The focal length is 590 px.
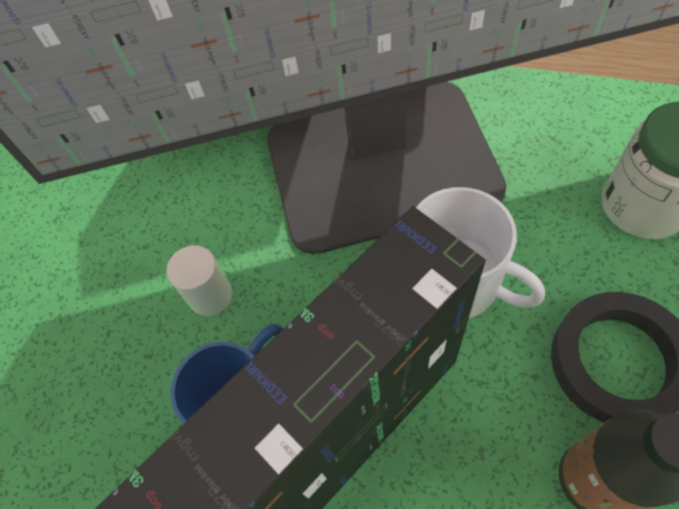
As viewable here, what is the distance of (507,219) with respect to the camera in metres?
0.48

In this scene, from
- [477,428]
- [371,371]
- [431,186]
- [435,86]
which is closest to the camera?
[371,371]

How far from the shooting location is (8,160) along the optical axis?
2.172 ft

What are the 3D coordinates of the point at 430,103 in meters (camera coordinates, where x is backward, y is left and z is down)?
(-0.637, -0.098, -0.162)

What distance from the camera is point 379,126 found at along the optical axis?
1.877ft

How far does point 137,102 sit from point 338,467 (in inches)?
12.28

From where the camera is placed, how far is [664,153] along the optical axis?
46.7cm

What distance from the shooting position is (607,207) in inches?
21.89

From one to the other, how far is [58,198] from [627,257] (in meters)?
0.58

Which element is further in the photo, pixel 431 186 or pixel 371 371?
pixel 431 186

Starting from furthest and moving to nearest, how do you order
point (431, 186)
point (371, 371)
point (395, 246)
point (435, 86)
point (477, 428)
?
point (435, 86), point (431, 186), point (477, 428), point (395, 246), point (371, 371)

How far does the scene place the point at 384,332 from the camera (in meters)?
0.32

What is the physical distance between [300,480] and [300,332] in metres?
0.09

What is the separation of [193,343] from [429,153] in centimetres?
29.9

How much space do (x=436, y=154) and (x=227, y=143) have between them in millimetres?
227

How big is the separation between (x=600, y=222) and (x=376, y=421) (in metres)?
0.31

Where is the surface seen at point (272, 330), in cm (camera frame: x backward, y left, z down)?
(-46.4, 5.2, 6.0)

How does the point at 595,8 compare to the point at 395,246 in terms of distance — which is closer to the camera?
the point at 395,246

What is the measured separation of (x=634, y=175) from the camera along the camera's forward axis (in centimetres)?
49.9

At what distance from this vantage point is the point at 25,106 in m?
0.44

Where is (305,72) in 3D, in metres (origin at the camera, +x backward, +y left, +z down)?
(-0.475, 0.028, -0.146)

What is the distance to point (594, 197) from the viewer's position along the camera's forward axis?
0.58m
